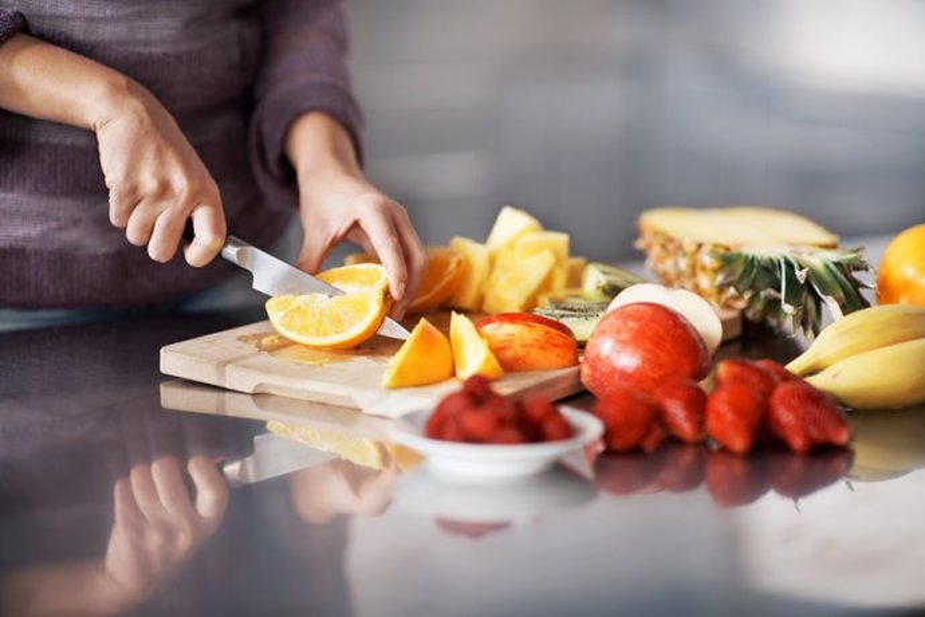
The span of the red apple at 642,350 from edge to edge is 0.08 m.
The camera depth at the white ceramic bowl is 1.04 m.
Going by longest dimension, the larger of the orange wedge at 334,310 and the white ceramic bowl is the white ceramic bowl.
